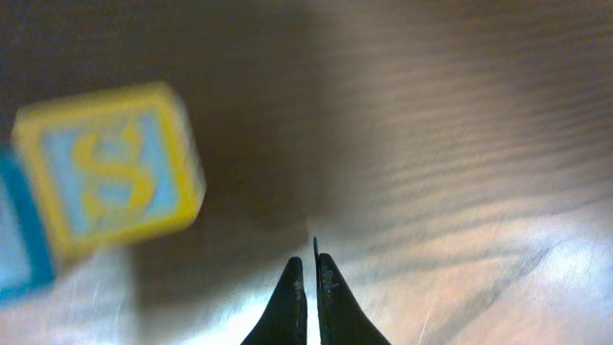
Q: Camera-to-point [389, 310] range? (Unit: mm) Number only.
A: 120
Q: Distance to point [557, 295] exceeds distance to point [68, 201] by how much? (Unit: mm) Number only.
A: 78
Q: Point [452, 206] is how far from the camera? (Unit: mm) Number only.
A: 124
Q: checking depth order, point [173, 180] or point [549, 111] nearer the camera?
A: point [173, 180]
